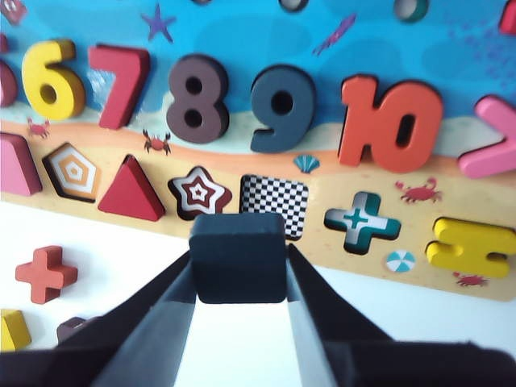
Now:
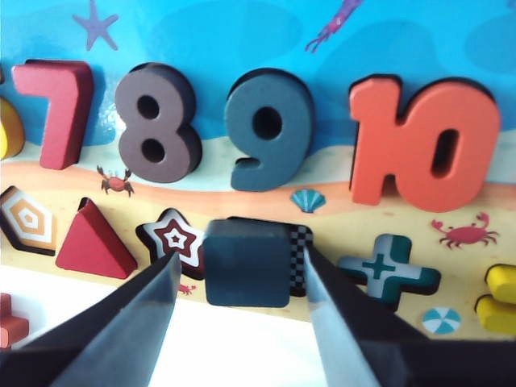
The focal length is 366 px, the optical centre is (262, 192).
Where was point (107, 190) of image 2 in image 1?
[149, 149]
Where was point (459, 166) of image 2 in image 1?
[414, 141]
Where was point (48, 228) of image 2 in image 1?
[90, 180]
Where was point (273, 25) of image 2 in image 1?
[291, 32]
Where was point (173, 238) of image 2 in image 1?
[197, 191]
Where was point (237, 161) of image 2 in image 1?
[255, 131]
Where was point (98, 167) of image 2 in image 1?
[144, 130]
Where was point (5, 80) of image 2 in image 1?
[76, 57]
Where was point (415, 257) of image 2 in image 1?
[383, 210]
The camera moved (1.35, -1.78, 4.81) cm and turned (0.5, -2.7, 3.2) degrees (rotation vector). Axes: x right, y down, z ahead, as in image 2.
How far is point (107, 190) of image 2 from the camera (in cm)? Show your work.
Same point in image 1: (149, 149)
Lens distortion: small
With the camera's turn undone = (149, 149) rotated by (-0.5, 2.7, -3.2) degrees = (166, 159)
Shift in x = 166 - 107 = 59 px
Pixels from centre = 166 - 262 = -96 px
Depth = (focal length · move right - pixels from centre · move ahead) / shift = (366 · 1.35 - (-96) · 4.81) / 59 = (494.1 - (-461.76)) / 59 = 955.86 / 59 = 16.2 cm
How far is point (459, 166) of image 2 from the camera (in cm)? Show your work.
Same point in image 1: (414, 141)
Lens distortion: small
With the camera's turn undone = (414, 141) rotated by (-0.5, 2.7, -3.2) degrees = (431, 134)
Shift in y = 134 - 166 = -32 px
Pixels from centre = 134 - 192 = -58 px
Depth = (focal length · move down - pixels from centre · move ahead) / shift = (366 · (-1.78) - (-58) · 4.81) / (-32) = (-651.48 - (-278.98)) / (-32) = -372.5 / (-32) = 11.6 cm
